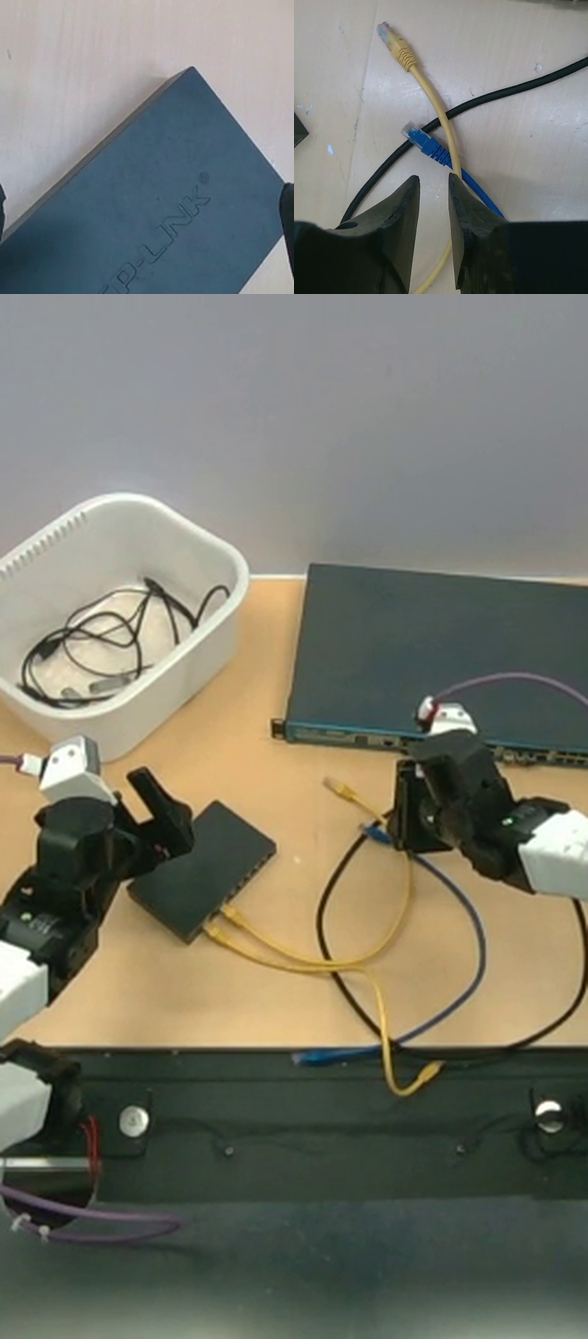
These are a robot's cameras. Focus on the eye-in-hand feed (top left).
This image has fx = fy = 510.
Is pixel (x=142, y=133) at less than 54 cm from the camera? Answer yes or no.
yes
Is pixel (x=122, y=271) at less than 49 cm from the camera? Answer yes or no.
yes
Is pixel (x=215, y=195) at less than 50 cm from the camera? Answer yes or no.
yes
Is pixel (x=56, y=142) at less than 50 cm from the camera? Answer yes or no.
yes
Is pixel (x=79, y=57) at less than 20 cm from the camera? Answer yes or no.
no
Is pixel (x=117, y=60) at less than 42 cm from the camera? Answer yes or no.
yes
